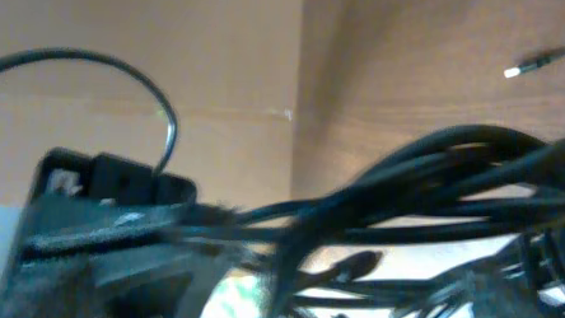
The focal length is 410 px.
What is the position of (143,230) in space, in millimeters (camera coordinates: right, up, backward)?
(-40, -21, -122)

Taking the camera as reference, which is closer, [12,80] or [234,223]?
[234,223]

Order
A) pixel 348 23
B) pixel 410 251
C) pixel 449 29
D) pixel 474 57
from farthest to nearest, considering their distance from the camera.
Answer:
1. pixel 348 23
2. pixel 410 251
3. pixel 449 29
4. pixel 474 57

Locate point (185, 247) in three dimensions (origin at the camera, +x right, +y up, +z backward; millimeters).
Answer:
(-27, -24, -117)

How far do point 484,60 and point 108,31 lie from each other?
0.76 metres

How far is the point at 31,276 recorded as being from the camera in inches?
5.57

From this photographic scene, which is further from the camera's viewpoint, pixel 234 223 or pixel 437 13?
pixel 437 13

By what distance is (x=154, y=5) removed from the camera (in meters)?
0.88

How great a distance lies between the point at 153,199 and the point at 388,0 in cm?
48.4

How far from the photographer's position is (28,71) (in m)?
0.84

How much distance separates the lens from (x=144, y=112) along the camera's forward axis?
2.955 ft

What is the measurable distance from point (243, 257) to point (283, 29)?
88.8 cm

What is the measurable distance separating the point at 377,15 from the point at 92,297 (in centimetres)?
58.8

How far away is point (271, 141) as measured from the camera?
0.97m

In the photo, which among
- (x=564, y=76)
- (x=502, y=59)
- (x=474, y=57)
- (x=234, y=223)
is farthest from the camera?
(x=474, y=57)

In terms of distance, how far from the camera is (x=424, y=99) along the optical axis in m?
0.47

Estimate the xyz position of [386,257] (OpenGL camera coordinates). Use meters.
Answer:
(0.139, -0.131, -0.559)

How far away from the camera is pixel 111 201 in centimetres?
18.8

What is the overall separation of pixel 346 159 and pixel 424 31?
0.28 m

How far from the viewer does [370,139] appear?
60.8 cm

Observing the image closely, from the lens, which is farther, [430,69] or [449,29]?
[430,69]

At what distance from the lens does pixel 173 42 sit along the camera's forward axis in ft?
2.93

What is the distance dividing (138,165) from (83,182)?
0.079 ft
